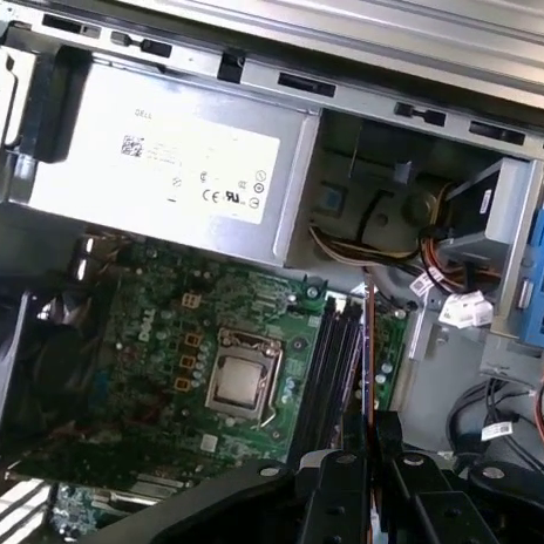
| object width the square silver processor located at (246,362) | 0.048 meters. |
| the square silver processor located at (246,362) camera range | 0.366 meters. |
